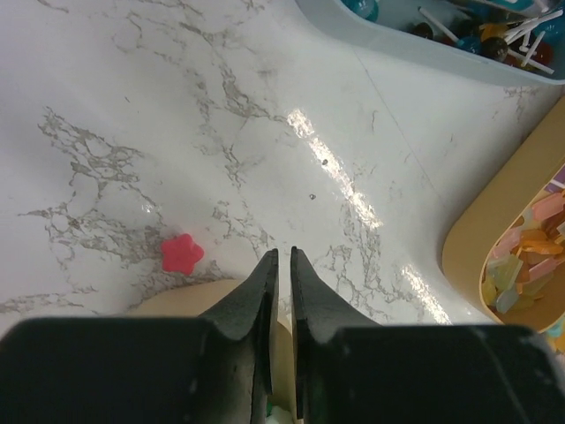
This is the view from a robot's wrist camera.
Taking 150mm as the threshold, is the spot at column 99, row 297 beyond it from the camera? yes
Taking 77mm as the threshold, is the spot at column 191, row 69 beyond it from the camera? yes
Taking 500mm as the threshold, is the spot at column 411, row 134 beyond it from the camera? no
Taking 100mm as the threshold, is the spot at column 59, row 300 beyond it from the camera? yes
